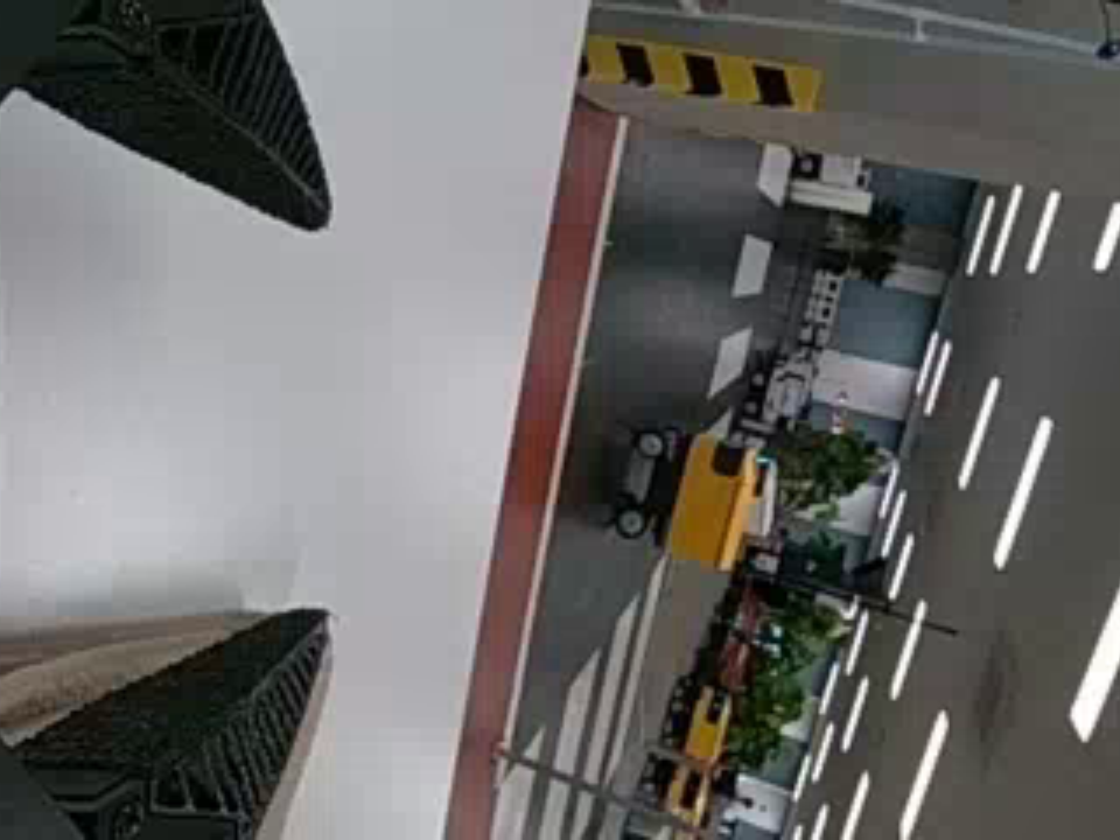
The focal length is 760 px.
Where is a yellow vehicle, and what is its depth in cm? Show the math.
Pixel: (719, 481)
Edge pixels: (700, 561), (728, 445)
Span in pixels = sqrt((728 - 700)^2 + (561 - 445)^2) = 119 px
True span: about 69.6 cm
Depth = focal length * true span / span in pixels = 760 * 69.6 / 119 = 444.5 cm
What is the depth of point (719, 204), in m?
5.333
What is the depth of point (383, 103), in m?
0.343
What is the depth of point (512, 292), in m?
0.521
